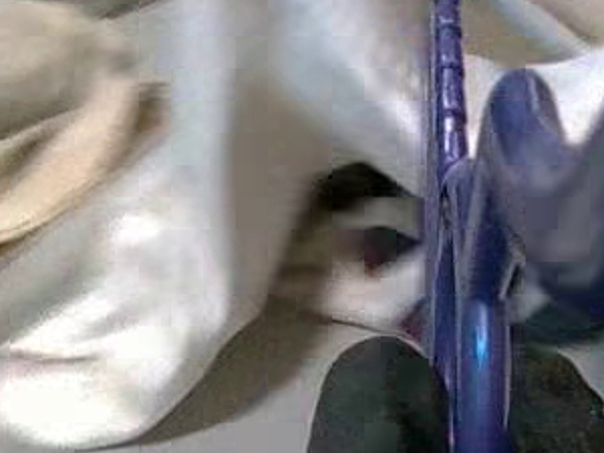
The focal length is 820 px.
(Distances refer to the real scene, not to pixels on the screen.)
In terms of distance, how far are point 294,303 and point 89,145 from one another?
323mm

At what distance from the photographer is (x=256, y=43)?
22.0cm

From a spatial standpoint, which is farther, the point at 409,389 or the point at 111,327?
the point at 111,327

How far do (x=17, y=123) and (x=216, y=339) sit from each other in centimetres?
41.9

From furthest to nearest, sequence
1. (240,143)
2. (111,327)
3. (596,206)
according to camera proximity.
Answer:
(111,327) → (240,143) → (596,206)

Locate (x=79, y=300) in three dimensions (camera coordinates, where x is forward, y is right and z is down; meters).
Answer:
(0.385, -0.101, 0.035)

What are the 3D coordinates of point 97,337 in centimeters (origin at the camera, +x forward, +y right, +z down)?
(35.1, -8.5, 4.7)

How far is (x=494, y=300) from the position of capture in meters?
0.070

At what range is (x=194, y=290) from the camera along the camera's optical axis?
273 millimetres

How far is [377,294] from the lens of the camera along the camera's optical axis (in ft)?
0.898

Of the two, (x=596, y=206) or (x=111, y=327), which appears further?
(x=111, y=327)

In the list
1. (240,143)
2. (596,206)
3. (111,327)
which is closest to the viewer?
(596,206)

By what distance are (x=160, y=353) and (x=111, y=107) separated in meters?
0.354

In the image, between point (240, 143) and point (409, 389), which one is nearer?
point (409, 389)

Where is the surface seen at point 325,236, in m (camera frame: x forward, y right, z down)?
(0.314, 0.009, 0.004)

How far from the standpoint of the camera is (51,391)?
350 mm

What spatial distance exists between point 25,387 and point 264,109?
0.660 feet

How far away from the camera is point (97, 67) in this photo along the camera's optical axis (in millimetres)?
686

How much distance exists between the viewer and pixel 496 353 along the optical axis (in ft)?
0.223

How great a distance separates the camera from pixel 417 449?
0.066 m

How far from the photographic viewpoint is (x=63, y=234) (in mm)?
497
